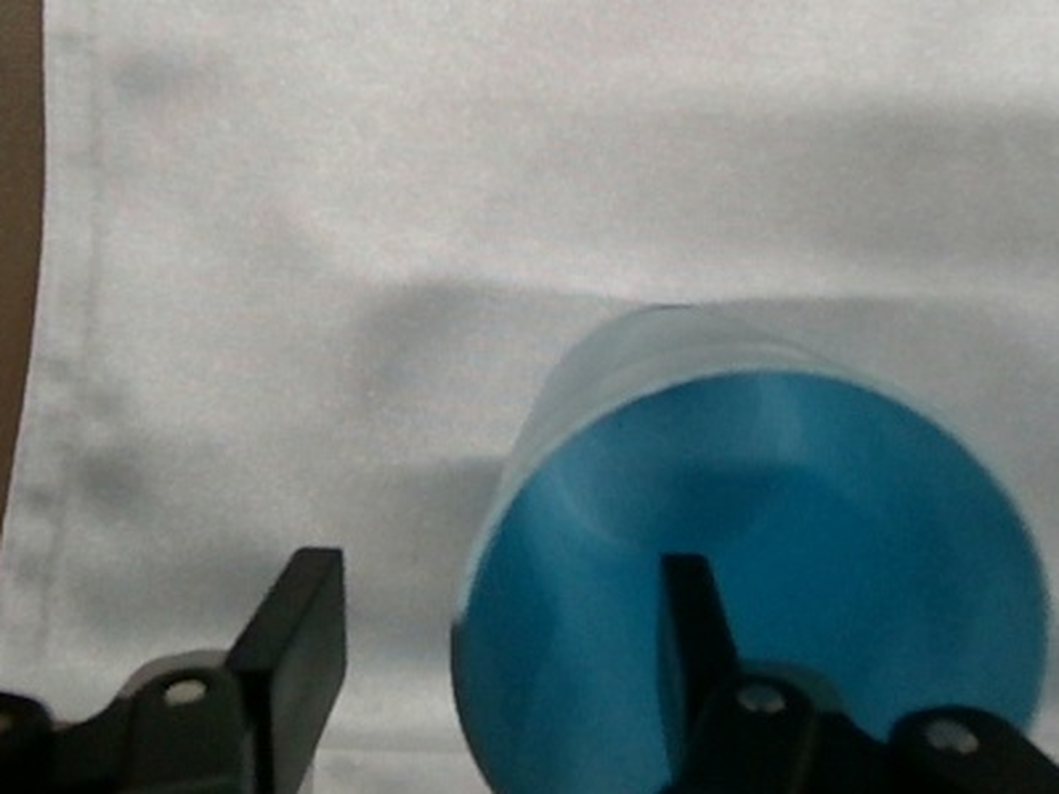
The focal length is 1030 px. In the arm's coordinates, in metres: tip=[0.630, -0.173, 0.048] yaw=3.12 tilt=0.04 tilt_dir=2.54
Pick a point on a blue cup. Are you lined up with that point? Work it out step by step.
Blue cup: pixel (877, 564)
Where the gripper would land: (498, 634)
Offset right in the picture ≈ 0.062 m
Offset up in the picture ≈ 0.009 m
Picture right, in the arm's axes = (cos(yaw), sin(yaw)) = (cos(3.12), sin(3.12)) = (-1.000, 0.022)
Picture up, in the arm's axes = (-sin(yaw), cos(yaw)) = (-0.022, -1.000)
Move = offset right × picture right + offset up × picture up = 0.062 × (-1.000, 0.022) + 0.009 × (-0.022, -1.000) = (-0.062, -0.008) m
Target = tip + move = (0.630, -0.173) + (-0.062, -0.008) = (0.568, -0.181) m
Distance to move = √((-0.062)² + (-0.008)²) = 0.063 m
Lined up (within 0.02 m)? 0.063 ≥ 0.02, so no
